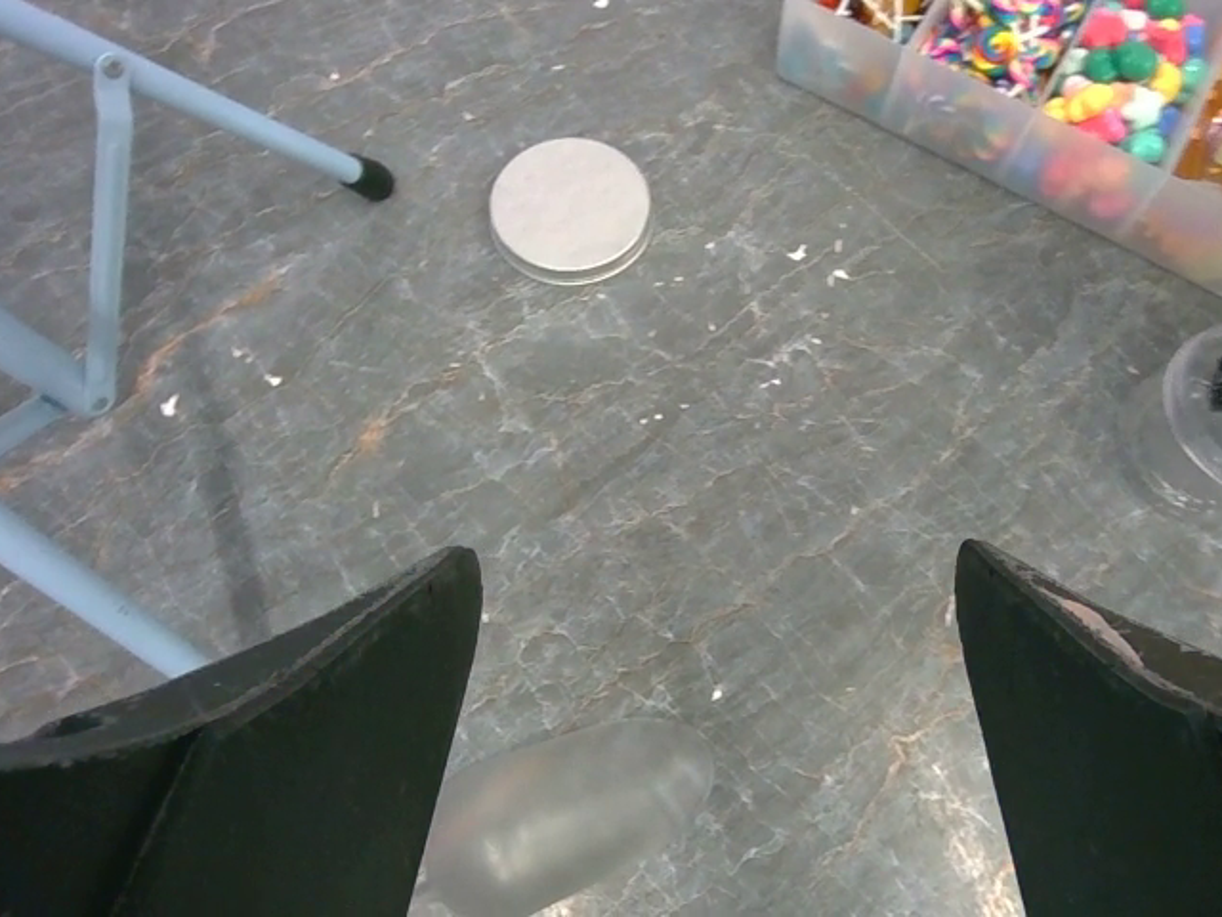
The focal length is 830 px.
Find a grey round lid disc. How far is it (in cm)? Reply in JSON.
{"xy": [568, 201], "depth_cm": 42.6}
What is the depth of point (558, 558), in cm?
37.3
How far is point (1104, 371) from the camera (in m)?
0.424
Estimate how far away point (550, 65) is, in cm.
46.8
